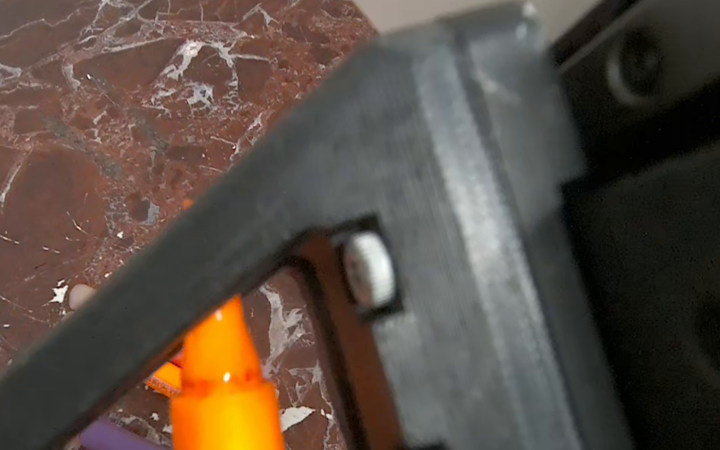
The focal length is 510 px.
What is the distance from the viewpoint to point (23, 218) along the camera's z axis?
0.320m

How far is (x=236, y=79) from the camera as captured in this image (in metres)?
0.427

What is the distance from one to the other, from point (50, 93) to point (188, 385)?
0.413m

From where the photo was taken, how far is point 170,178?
1.171 feet

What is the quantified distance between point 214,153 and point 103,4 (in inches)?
8.35

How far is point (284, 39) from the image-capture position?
0.466 m

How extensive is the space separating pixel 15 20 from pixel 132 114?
165 millimetres

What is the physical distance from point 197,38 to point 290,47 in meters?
0.082

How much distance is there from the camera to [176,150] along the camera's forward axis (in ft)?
1.221

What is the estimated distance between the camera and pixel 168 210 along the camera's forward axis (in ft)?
1.113

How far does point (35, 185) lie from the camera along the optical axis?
337 millimetres

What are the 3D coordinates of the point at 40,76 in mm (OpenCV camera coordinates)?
(-261, -112, 403)

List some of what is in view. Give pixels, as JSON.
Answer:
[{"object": "purple pen", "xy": [127, 446]}, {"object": "orange pen", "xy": [233, 432]}]

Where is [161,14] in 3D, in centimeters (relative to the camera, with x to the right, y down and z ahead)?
(-18.3, -17.7, 47.0)

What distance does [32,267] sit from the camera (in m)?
0.299
